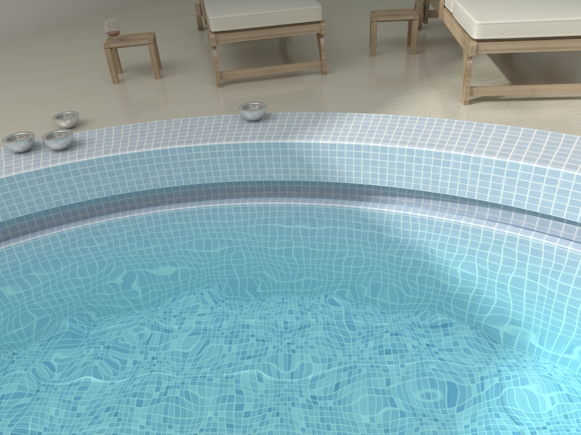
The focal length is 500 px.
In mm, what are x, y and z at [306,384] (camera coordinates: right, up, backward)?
(50, -517, -1551)

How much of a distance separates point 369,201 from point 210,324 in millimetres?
1032

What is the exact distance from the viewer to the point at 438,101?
110 inches

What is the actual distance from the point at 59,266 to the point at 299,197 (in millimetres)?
1132

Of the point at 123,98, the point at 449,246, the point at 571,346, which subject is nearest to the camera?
the point at 571,346

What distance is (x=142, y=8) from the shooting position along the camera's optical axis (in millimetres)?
5843

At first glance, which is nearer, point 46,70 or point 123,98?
point 123,98

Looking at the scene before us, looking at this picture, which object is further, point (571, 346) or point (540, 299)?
point (540, 299)

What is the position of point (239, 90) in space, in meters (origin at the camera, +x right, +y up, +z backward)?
(-0.32, 0.80, -3.15)

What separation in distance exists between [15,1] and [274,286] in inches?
180

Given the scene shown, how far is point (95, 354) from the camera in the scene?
1.71 meters

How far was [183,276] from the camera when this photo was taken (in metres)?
2.03

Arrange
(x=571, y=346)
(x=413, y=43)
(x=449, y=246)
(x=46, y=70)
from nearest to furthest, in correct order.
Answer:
1. (x=571, y=346)
2. (x=449, y=246)
3. (x=413, y=43)
4. (x=46, y=70)

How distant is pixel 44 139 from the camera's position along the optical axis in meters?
2.28

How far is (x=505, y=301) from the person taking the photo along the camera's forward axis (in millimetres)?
1802

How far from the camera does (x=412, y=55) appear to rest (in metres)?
3.55

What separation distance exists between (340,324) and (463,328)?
0.42 metres

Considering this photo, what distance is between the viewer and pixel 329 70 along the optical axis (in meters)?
3.38

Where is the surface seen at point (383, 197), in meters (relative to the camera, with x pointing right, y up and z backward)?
(0.45, 0.09, -2.43)

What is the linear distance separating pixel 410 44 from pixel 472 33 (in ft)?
4.23

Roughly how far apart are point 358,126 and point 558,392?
4.52ft

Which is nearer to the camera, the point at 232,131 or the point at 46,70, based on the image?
the point at 232,131

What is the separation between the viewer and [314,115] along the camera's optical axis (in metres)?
2.51
